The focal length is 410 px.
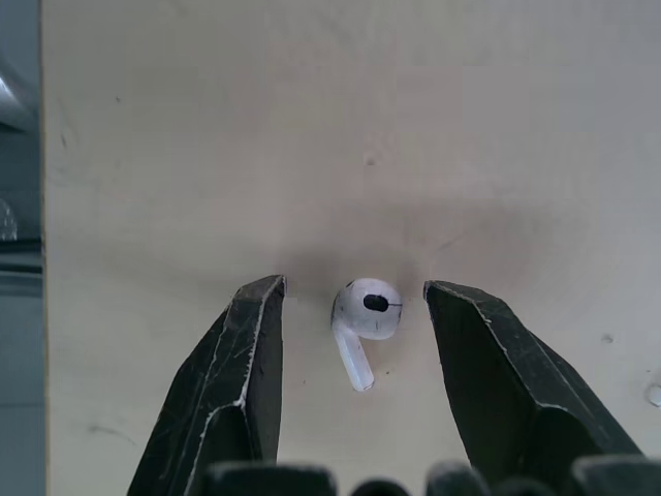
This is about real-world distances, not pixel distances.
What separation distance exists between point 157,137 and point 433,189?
6.6cm

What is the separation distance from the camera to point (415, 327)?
0.338ft

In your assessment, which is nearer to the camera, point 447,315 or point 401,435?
point 447,315

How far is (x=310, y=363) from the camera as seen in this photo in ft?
0.339

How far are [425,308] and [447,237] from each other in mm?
19

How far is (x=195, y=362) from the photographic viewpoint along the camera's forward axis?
6.4 cm

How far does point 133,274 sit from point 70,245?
0.054ft

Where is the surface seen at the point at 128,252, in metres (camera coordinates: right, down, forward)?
(-0.050, 0.001, 0.099)

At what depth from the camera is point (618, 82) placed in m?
0.094

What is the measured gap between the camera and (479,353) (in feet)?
0.234

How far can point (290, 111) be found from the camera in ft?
0.304

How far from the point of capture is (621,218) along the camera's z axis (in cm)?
10.0

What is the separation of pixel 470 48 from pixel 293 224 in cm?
5.8

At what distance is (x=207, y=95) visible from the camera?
0.300 feet

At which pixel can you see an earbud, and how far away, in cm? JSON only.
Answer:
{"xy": [368, 309], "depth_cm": 9.7}

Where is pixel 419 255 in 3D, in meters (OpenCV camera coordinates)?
(0.022, 0.002, 0.100)
